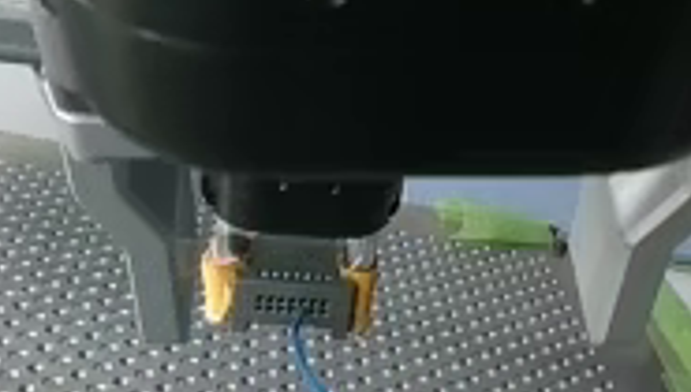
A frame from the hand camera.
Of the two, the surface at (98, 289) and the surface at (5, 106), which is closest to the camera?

the surface at (98, 289)

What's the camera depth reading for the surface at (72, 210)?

27.9 in

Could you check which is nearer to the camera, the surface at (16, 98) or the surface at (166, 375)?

the surface at (166, 375)

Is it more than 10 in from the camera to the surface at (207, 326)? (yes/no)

yes

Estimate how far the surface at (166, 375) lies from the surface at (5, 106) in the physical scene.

31.8 in

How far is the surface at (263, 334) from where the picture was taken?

23.7 in

